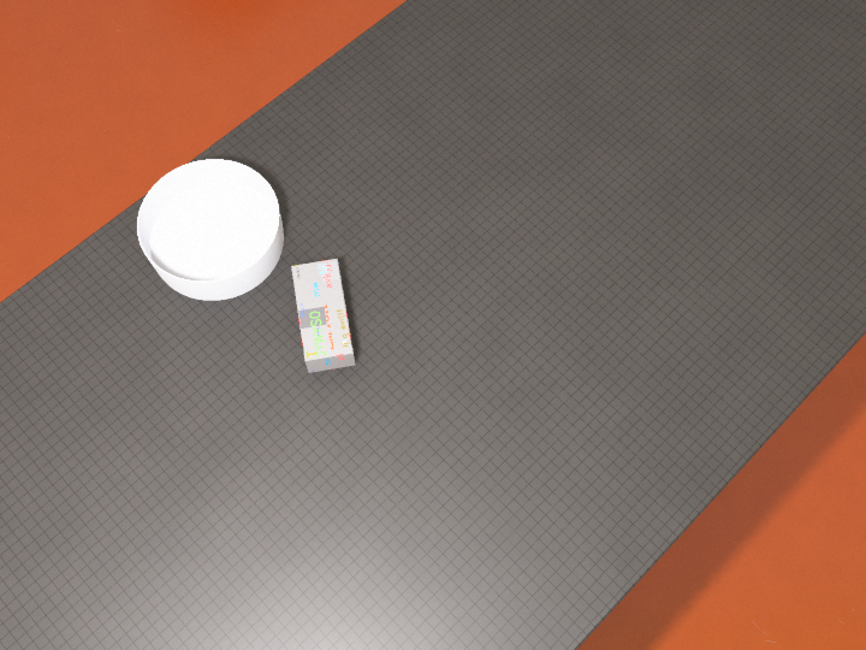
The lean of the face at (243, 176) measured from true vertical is 2°.
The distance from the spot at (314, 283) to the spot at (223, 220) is 13cm.
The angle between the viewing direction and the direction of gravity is 24°.
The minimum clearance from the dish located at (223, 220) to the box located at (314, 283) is 2cm.
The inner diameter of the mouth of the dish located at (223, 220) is 13cm.
